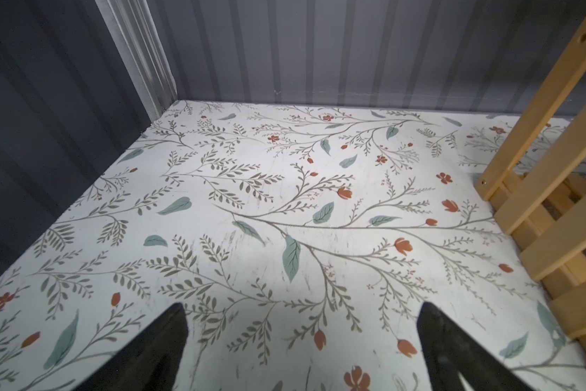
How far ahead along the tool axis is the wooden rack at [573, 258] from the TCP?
0.063 m along the approach axis.
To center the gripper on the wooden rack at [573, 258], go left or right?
For the wooden rack at [573, 258], it's right.
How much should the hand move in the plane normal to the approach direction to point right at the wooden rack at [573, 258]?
It's 0.194 m to the right and 0.034 m down in the gripper's frame.
